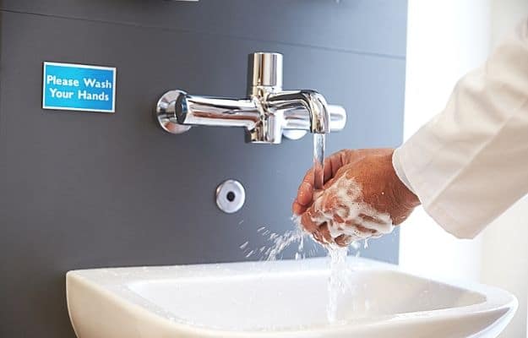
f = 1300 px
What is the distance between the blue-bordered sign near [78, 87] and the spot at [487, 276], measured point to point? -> 79 centimetres
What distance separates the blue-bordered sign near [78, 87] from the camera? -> 160 centimetres
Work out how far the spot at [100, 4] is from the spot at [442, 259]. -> 72 centimetres
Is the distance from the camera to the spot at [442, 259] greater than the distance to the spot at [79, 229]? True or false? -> true
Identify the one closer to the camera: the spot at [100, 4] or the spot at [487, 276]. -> the spot at [100, 4]
